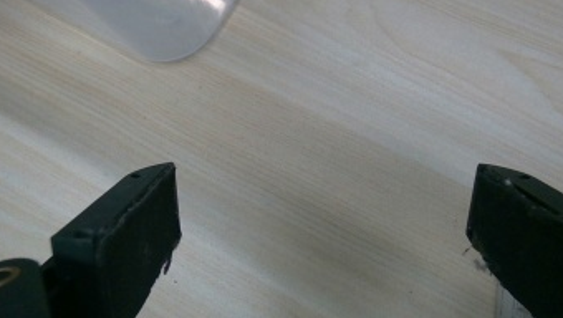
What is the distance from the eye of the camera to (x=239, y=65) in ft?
0.601

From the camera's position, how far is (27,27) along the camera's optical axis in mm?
200

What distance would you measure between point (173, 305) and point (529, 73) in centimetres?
19.9

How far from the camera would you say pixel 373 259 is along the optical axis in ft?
0.520

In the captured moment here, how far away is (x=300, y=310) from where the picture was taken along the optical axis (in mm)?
157

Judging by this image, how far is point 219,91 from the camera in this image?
181 mm

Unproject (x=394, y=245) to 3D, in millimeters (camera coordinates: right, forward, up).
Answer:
(51, 159, -39)

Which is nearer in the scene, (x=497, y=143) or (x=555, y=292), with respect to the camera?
(x=555, y=292)

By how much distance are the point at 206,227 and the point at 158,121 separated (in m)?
0.058

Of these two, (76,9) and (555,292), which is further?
(76,9)

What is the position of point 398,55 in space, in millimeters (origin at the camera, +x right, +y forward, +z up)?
(58, 177, 51)

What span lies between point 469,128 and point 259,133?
10.0cm

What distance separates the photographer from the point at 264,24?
0.187 metres

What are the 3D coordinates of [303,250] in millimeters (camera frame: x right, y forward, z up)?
(10, 162, -41)

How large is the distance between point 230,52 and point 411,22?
93mm

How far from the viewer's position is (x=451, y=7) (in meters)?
0.179

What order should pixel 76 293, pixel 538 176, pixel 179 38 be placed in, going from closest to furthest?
pixel 76 293 → pixel 538 176 → pixel 179 38

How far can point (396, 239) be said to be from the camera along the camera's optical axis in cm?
15.9

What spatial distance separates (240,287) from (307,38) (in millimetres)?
124

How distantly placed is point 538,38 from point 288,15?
0.408ft

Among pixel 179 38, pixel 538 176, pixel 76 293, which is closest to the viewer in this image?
pixel 76 293

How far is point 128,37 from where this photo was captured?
0.631 ft

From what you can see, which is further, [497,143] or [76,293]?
[497,143]
